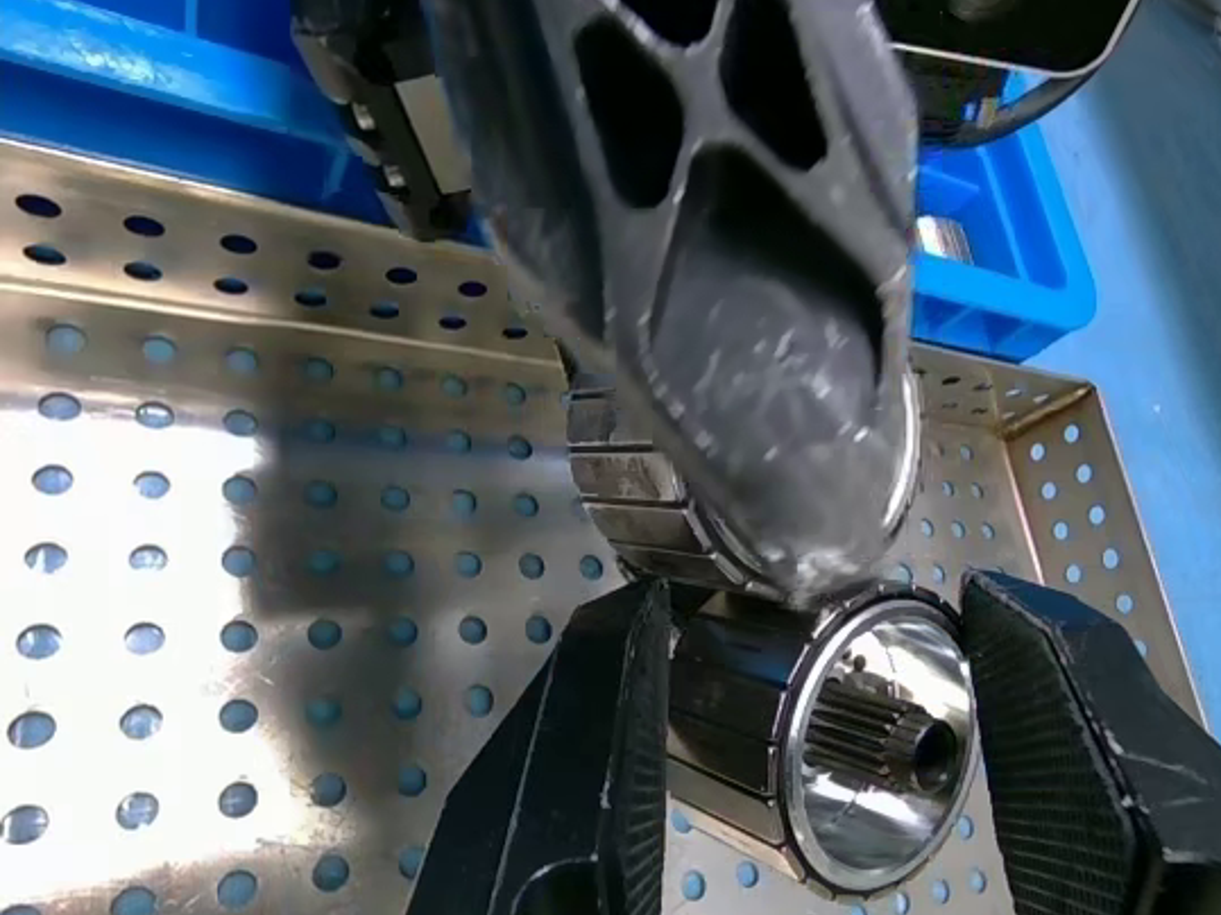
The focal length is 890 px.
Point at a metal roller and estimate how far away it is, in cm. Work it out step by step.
Pixel: (823, 728)
Endpoints: (815, 613), (830, 893)
Size in the image = √((830 − 815)² + (893 − 613)²) = 280 px
Actual size ≈ 2.9 cm
Distance = focal length × actual size ÷ size in the image = 890 × 2.9 ÷ 280 = 9.2 cm
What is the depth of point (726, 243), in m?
0.067
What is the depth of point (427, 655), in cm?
18.2
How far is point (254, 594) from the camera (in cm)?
16.8
